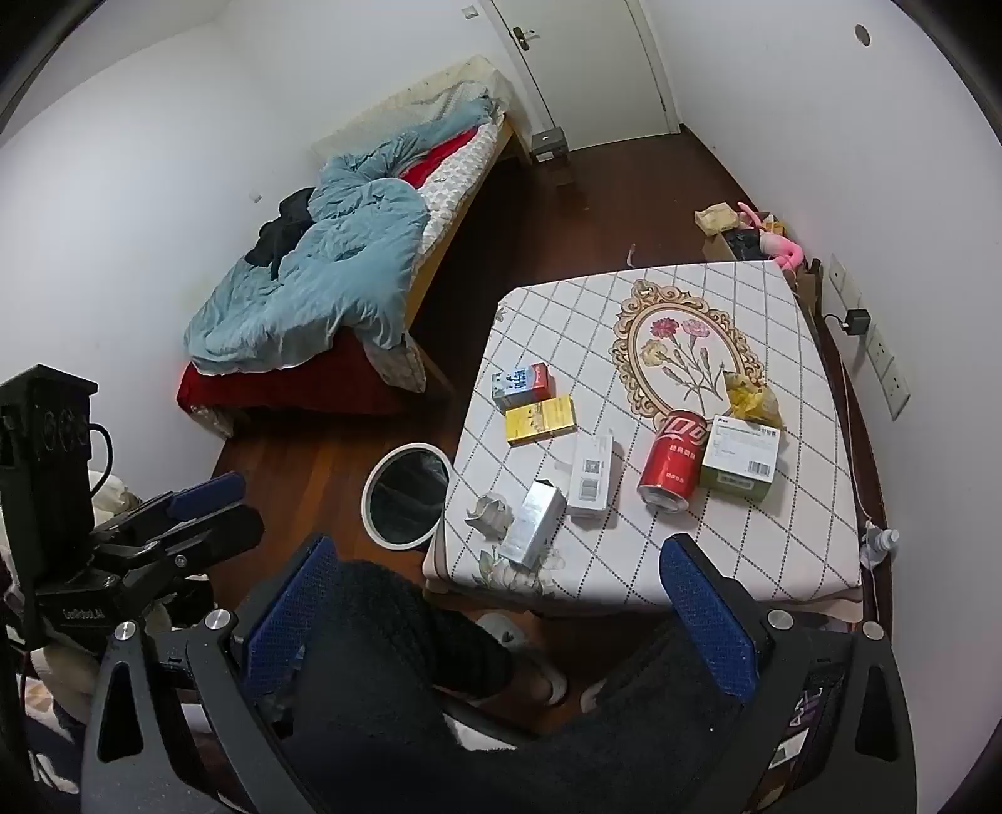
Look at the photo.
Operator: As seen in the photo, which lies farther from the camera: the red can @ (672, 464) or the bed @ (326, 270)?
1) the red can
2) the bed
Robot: 2
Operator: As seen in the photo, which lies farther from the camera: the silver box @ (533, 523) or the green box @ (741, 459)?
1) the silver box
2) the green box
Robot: 1
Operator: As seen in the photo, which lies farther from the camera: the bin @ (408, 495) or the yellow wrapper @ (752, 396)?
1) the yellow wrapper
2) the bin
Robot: 2
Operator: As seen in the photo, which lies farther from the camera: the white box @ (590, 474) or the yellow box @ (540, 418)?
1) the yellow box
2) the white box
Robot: 1
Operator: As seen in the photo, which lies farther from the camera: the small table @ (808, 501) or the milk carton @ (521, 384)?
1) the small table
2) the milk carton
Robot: 2
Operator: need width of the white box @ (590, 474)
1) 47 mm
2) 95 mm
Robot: 1
